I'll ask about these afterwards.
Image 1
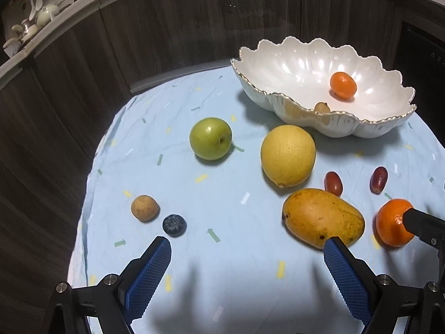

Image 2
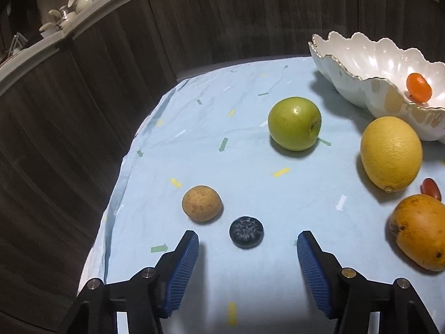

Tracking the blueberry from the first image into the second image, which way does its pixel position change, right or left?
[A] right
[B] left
A
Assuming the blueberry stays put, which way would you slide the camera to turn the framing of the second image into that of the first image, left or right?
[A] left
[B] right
B
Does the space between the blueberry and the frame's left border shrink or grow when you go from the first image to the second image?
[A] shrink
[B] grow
B
